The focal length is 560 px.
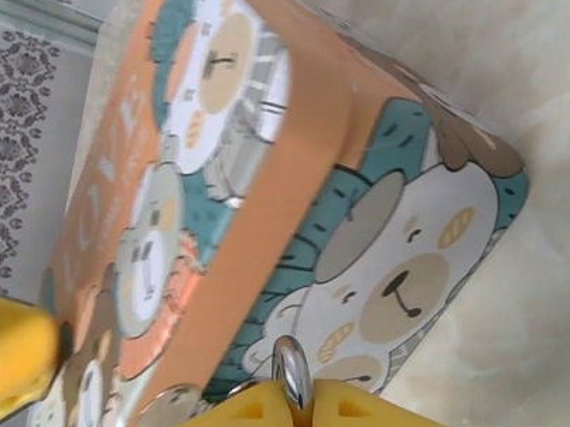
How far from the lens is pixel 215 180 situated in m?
0.109

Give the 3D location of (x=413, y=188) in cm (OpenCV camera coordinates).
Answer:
(2.7, -0.5, 11.7)

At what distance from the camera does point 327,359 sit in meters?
0.142

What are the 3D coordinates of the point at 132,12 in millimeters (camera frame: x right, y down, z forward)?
(-153, -203, 555)

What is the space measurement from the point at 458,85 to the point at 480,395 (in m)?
0.085

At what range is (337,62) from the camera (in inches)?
4.23

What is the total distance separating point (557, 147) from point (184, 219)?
0.288 ft

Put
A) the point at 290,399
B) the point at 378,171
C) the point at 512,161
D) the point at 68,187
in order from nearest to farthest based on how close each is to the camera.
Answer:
the point at 290,399
the point at 378,171
the point at 512,161
the point at 68,187

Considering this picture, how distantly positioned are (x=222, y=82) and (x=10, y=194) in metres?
0.652

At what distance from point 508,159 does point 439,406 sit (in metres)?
0.065

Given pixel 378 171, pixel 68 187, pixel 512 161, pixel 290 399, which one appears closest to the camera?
pixel 290 399

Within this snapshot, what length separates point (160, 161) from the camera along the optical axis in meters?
0.143

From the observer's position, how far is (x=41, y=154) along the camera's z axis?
712 mm

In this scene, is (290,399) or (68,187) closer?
(290,399)

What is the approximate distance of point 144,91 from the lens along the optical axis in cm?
16.9

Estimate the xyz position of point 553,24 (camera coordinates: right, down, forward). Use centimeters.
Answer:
(6.7, -4.7, 13.7)

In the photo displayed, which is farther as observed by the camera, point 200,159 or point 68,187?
point 68,187

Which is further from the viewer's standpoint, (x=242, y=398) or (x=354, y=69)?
(x=354, y=69)

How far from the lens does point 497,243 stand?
0.138m

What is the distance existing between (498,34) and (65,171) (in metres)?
0.668

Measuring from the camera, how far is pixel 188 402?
0.129 m

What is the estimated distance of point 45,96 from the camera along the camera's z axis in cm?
72.8

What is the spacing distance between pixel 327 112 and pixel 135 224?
74 mm
